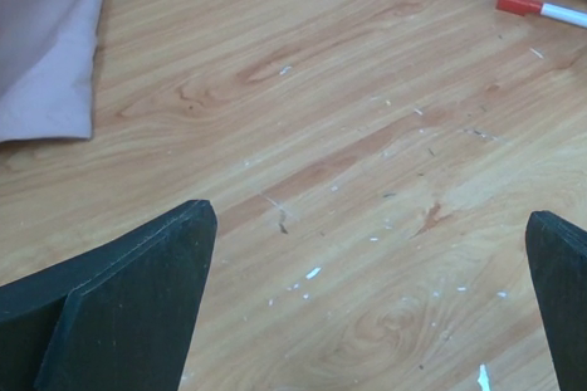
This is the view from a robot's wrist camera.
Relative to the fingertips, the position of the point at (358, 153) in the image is higher.
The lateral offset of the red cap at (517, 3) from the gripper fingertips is 11 cm right.
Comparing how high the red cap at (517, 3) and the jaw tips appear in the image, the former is higher.
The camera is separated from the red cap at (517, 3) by 41 cm.
